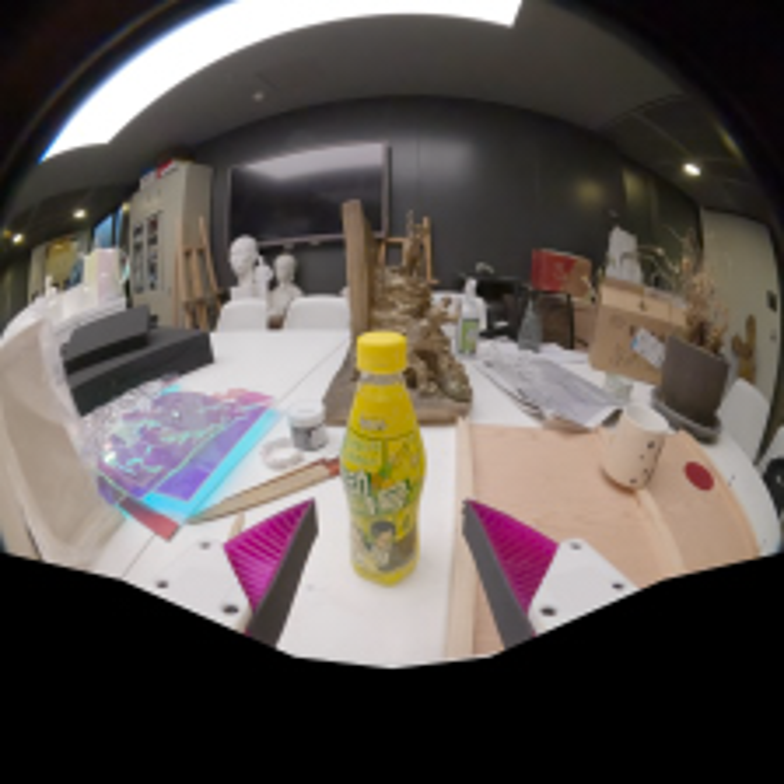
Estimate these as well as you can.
1. Would you mind estimating how wide the yellow bottle is? A rough figure will do. Write numbers in words.
Six centimetres
2. How far away does the small cup at pixel [631, 449] sit from the point where this was shot? A rough figure will do. Write numbers in words.
Thirty-one centimetres
3. Camera-to-yellow bottle range? A rough figure will do. Write numbers in words.
Nineteen centimetres
